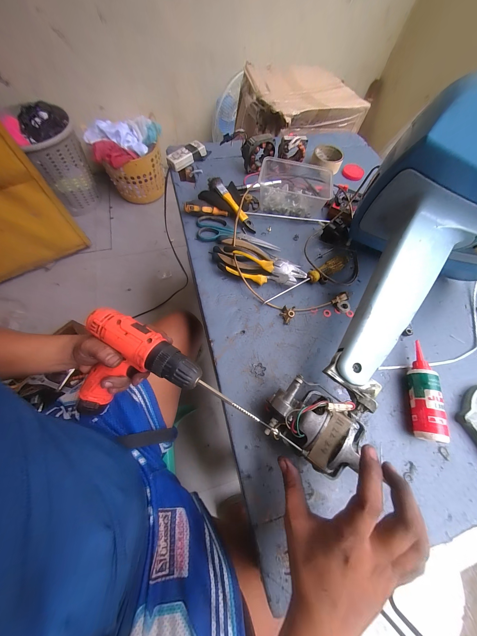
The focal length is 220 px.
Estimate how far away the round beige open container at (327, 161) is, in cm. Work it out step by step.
Edges: (313, 150), (341, 165)
True size ≈ 9.0 cm
Size in pixels = √((341 - 313)² + (165 - 150)²) = 32 px
Depth = focal length × true size / size in pixels = 220 × 9.0 / 32 = 61.9 cm
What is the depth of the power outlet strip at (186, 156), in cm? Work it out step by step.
Edges: (168, 164), (205, 147)
True size ≈ 11.7 cm
Size in pixels = √((205 - 168)² + (164 - 147)²) = 41 px
Depth = focal length × true size / size in pixels = 220 × 11.7 / 41 = 62.8 cm
